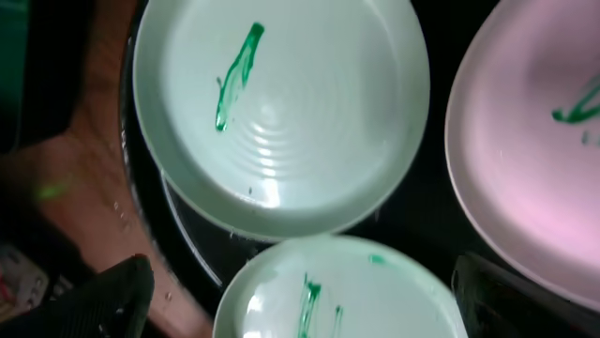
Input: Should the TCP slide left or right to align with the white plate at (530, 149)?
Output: right
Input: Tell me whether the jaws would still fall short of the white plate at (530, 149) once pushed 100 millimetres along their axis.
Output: no
